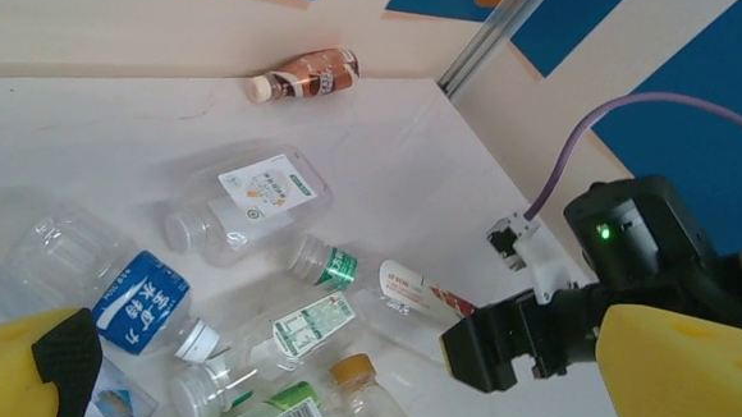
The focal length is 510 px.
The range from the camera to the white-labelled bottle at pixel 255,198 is 18.7 inches.
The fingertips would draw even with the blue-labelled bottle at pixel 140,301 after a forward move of 8.0 inches.
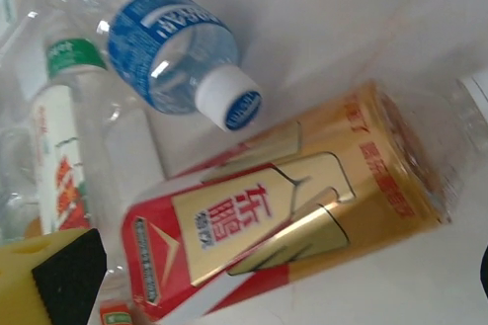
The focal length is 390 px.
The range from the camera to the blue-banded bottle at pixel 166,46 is 7.8 inches.
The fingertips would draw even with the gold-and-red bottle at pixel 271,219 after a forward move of 1.7 inches.
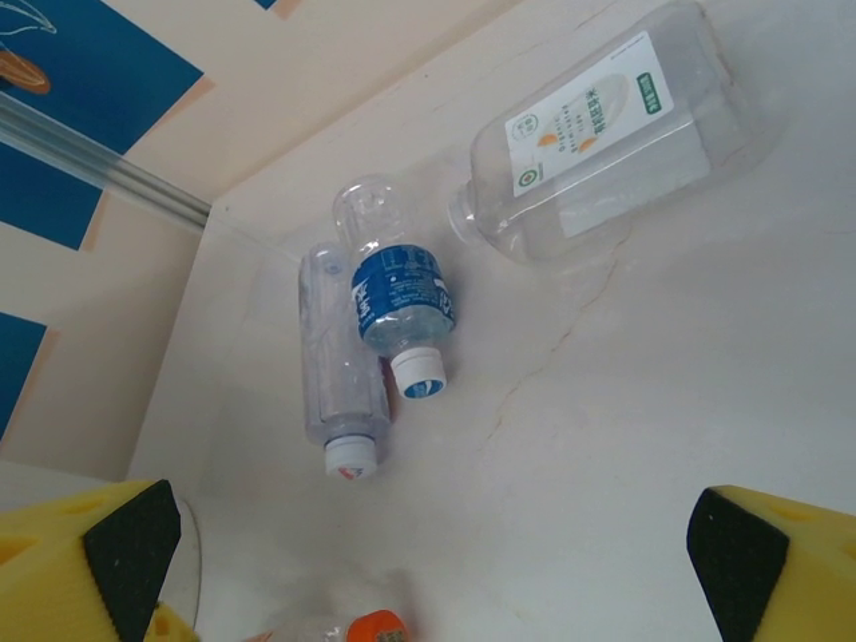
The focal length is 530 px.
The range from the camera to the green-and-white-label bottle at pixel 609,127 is 10.1 inches.
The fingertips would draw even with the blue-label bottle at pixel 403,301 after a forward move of 8.6 inches.
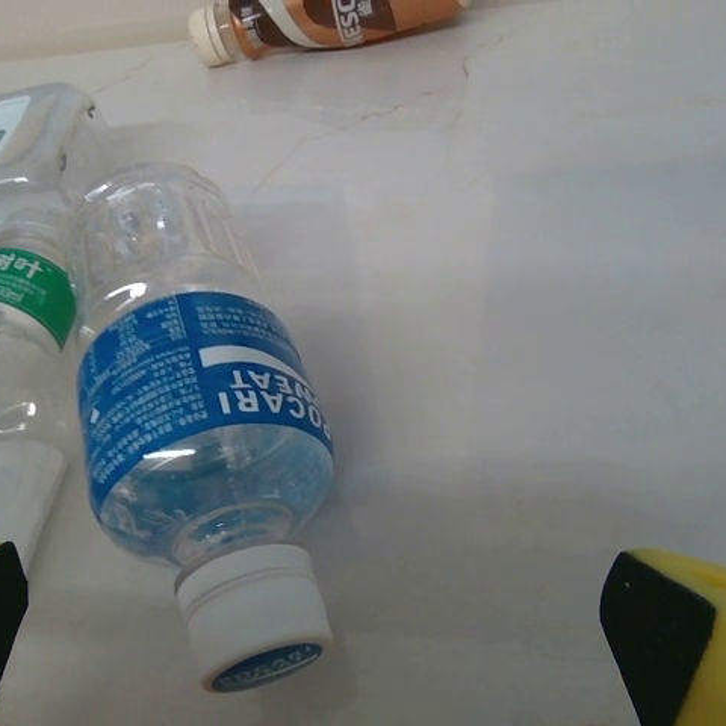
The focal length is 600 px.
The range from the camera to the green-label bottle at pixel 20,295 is 7.9 inches.
